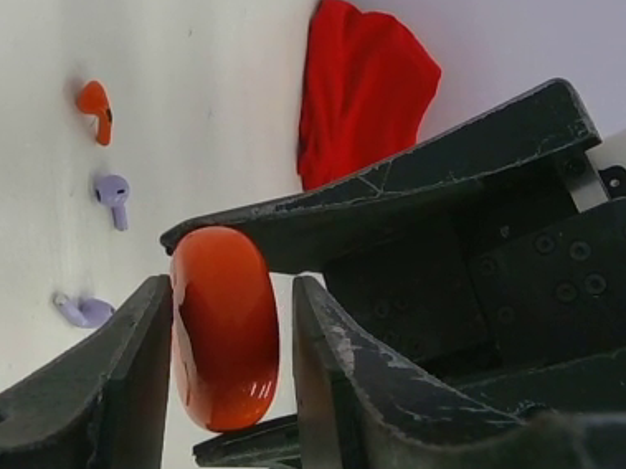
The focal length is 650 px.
Query: what is distance of the spot at column 469, row 85 to the camera
[centimetres]
Result: 79.3 centimeters.
Query: closer to camera: the spot at column 316, row 174 or the spot at column 554, row 458?
Result: The spot at column 554, row 458.
Query: Looking at this photo, what's the depth of the spot at column 151, row 83? [centimetres]
Result: 34.8 centimeters.
Query: How far from the camera would you say the spot at column 253, row 350 is? [centimetres]
Result: 13.6 centimeters.
Query: Is the spot at column 255, row 423 or the spot at column 265, row 15 the nearer one?
Result: The spot at column 255, row 423.
